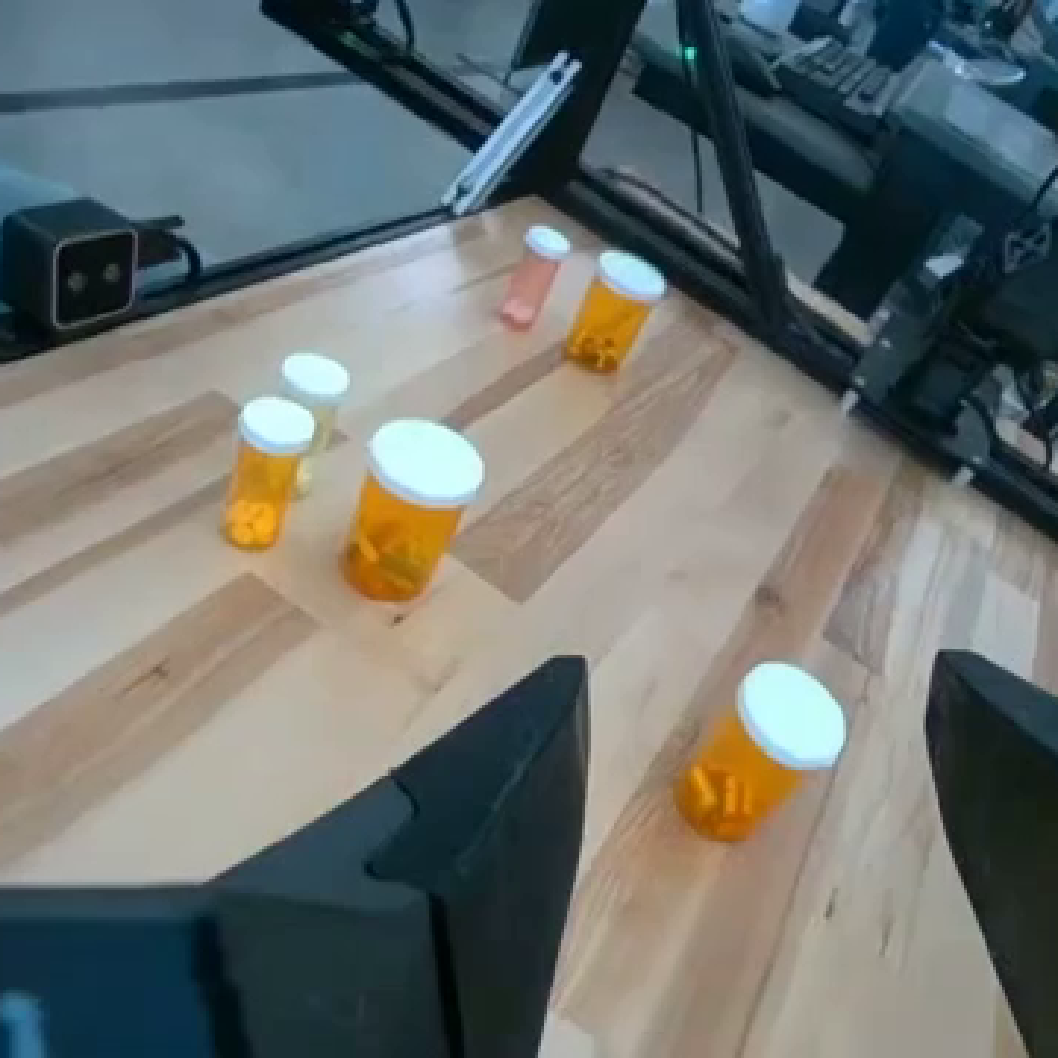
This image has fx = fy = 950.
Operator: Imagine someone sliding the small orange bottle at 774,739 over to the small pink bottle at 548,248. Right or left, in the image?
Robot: Left.
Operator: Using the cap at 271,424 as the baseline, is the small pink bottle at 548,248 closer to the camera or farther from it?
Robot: Farther.
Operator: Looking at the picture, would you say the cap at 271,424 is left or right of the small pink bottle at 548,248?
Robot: Left.
